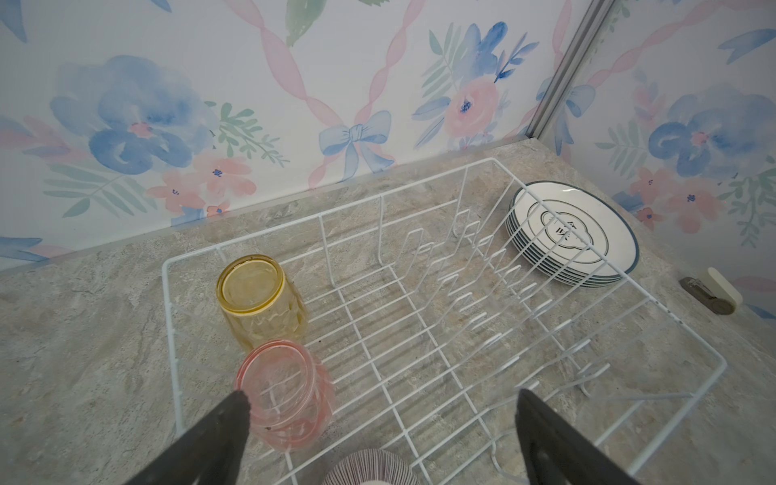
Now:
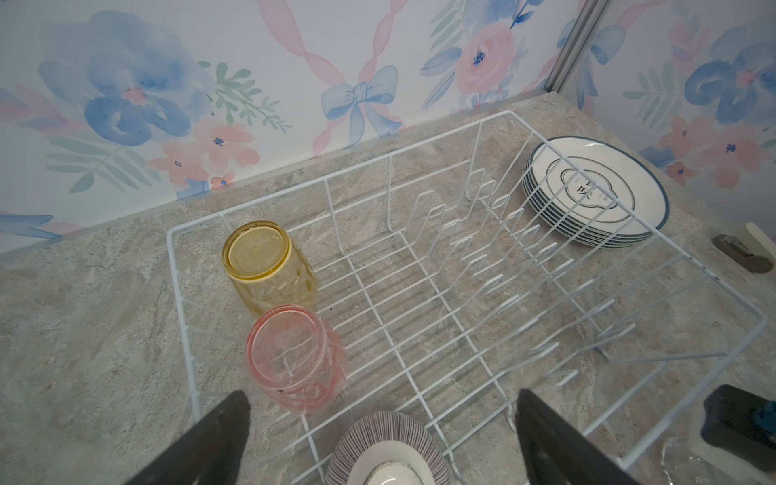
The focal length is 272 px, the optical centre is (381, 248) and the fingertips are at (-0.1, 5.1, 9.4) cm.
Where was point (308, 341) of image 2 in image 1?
[296, 375]
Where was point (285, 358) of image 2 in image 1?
[272, 392]
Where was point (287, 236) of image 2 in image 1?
[281, 270]
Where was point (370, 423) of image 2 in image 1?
[355, 462]
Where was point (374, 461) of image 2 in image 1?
out of view
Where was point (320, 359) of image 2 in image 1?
[308, 395]
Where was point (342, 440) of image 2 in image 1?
[326, 480]
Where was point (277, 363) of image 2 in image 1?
[263, 398]
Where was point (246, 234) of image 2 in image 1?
[241, 267]
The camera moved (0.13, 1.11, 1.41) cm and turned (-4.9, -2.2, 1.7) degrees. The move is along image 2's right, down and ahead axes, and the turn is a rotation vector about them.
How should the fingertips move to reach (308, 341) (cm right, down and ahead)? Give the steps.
Match in image 1: (296, 375)
Lens distortion: small, but non-square pixels can throw off triangulation
Depth ≈ 22.2 cm
Right of the camera ≈ -6.0 cm
Down from the camera ≈ 7.1 cm
From the fingertips = (right, down, depth) − fingertips = (-6.0, 7.1, 22.2) − (-0.1, 5.1, 9.4) = (-5.9, 2.0, 12.8) cm
If I closed now, would that point be between the fingertips? no
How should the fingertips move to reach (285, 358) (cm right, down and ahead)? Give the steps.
Match in image 1: (272, 392)
Lens distortion: small
With the camera's turn undone = (272, 392) rotated by (4.9, 2.2, -1.7) degrees = (292, 365)
Disparity in x = 292 − 285 = 7 px, too small to triangulate
Depth ≈ 21.6 cm
Right of the camera ≈ -7.6 cm
Down from the camera ≈ 8.1 cm
From the fingertips = (right, down, depth) − fingertips = (-7.6, 8.1, 21.6) − (-0.1, 5.1, 9.4) = (-7.5, 3.0, 12.2) cm
If I closed now, would that point be between the fingertips? no
